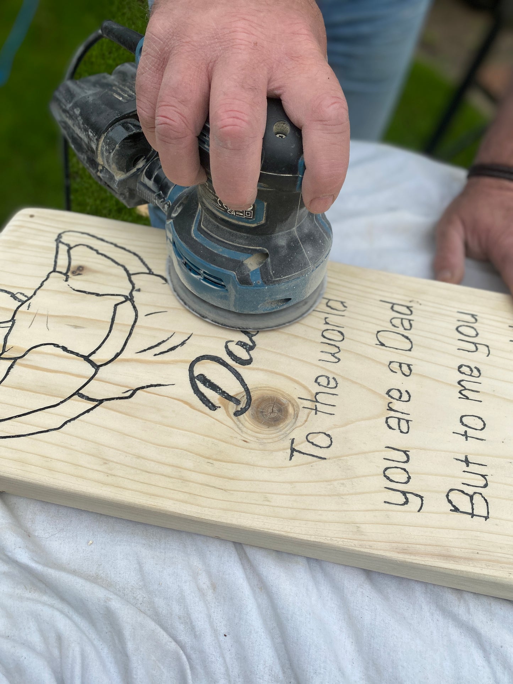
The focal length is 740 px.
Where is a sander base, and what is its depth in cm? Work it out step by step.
Pixel: (236, 317)
Endpoints: (176, 296), (308, 312)
Apparent span = sqrt((308 - 176)^2 + (312 - 296)^2) = 133 px
Physical span: about 10.8 cm
Distance = focal length * physical span / apparent span = 740 * 10.8 / 133 = 60.1 cm
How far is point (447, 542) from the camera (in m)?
0.511
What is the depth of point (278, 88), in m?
0.486
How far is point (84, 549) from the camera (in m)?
0.543
